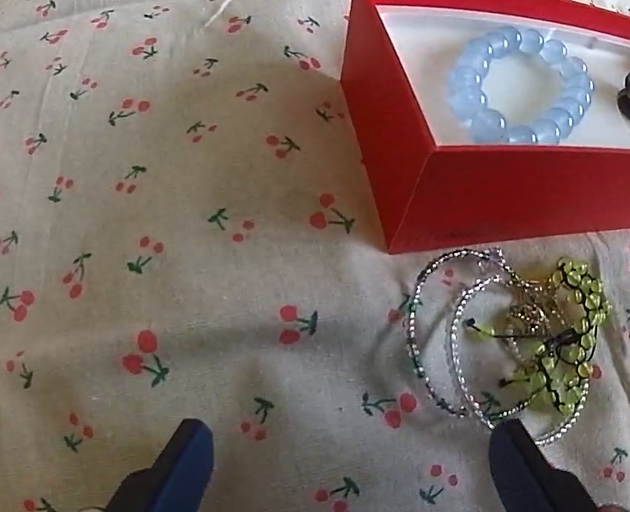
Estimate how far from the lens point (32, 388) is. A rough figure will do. 12 centimeters
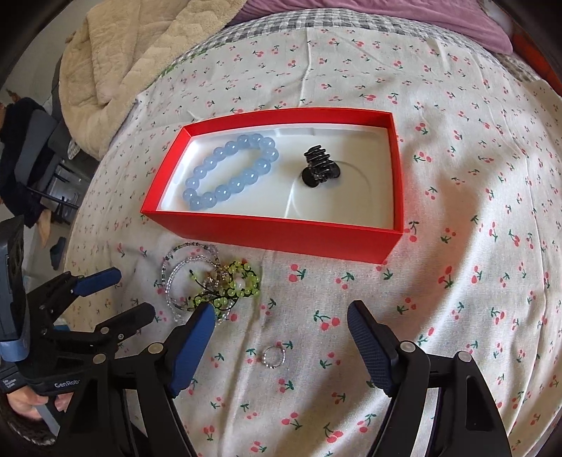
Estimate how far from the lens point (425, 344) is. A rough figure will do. 10 centimeters
